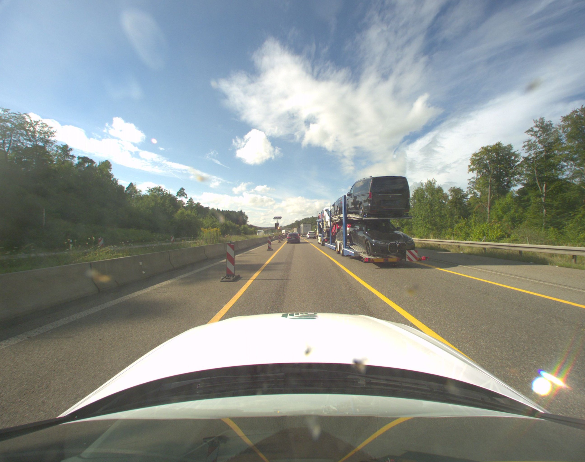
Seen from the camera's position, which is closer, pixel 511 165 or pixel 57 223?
pixel 57 223

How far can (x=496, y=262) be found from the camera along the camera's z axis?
31.2 feet

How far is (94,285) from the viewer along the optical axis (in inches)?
228

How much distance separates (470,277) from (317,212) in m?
21.5

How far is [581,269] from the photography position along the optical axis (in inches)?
296

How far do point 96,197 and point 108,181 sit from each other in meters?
5.62

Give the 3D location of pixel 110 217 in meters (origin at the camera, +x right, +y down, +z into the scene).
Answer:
(-28.95, -1.92, 33.97)

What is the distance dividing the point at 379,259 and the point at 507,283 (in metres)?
3.55

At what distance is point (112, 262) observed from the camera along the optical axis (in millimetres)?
6507

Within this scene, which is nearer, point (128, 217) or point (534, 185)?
point (128, 217)

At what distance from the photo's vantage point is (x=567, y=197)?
44827 millimetres

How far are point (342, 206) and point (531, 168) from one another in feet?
223

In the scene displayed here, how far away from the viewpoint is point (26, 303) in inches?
171

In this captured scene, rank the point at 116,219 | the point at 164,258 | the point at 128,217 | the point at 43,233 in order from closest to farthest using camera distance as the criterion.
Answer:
1. the point at 164,258
2. the point at 43,233
3. the point at 116,219
4. the point at 128,217

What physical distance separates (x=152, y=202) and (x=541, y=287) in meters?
89.6

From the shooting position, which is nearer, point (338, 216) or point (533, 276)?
point (533, 276)

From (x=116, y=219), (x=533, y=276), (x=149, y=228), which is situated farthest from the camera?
(x=149, y=228)

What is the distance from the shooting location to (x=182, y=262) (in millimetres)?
10145

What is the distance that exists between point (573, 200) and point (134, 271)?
8160cm

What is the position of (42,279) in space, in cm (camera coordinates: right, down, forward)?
(-548, 106, 472)

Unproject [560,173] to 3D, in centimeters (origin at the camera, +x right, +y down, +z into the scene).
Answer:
(5920, -1241, 4917)

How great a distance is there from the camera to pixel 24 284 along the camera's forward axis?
4424mm

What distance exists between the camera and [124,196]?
5700 cm
